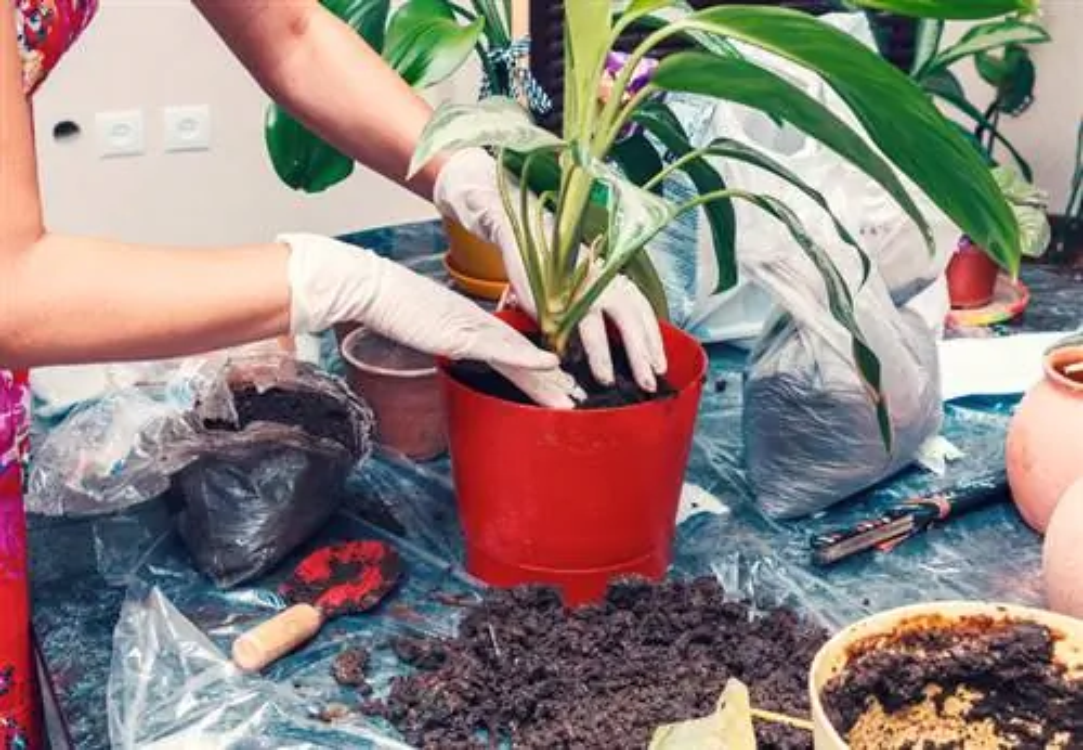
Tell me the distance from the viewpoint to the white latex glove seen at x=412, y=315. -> Close to 1.44 m.
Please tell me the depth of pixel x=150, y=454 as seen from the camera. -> 1.50 m from the camera.
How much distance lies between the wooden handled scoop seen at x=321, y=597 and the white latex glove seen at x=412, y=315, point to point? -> roughly 0.21 m
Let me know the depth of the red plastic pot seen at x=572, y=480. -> Depth: 1.39 m.
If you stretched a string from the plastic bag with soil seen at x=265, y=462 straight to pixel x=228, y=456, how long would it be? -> 0.03 m
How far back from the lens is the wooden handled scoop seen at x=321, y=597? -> It's 1.44 m away.
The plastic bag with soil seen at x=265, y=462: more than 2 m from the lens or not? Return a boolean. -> false
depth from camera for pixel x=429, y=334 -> About 1.44 m.
